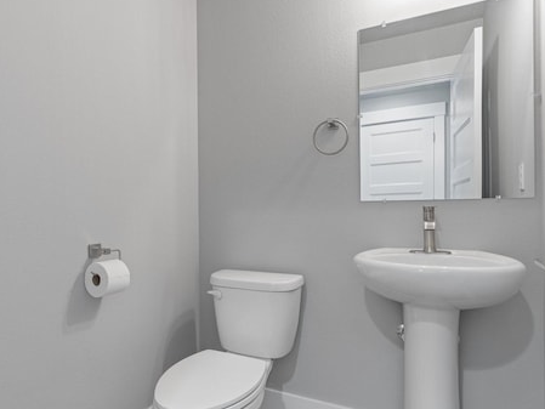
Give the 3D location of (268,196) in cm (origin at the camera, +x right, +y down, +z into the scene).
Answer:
(-2, -4, 181)

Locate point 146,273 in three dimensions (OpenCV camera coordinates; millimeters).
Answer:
(-562, 308, 1556)

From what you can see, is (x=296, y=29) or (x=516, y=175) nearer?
(x=516, y=175)

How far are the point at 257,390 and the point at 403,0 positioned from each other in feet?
5.40

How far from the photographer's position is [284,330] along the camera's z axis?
5.16 feet

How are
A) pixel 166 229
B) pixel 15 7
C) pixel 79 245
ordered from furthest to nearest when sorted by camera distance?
pixel 166 229 → pixel 79 245 → pixel 15 7

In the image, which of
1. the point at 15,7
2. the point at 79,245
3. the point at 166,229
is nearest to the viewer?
the point at 15,7

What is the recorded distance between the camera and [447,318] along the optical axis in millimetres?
1287

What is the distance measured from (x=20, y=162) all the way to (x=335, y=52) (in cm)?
135

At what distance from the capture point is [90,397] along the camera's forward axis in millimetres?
1260

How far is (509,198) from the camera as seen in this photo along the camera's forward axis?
143 centimetres

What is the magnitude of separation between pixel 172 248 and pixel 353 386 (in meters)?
1.05

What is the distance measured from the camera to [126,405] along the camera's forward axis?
142 centimetres

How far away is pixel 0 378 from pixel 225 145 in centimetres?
136

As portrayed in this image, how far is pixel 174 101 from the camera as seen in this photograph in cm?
179

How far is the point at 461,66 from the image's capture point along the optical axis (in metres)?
1.52

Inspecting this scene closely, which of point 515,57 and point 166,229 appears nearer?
point 515,57

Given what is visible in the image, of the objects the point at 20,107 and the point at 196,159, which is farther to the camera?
the point at 196,159

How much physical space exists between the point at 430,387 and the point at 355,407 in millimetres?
477

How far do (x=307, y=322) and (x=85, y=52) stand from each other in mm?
1461

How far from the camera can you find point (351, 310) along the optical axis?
1649 millimetres

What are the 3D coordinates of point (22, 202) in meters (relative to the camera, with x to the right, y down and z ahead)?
(-0.78, -0.01, 1.07)

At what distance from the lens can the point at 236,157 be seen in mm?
1889
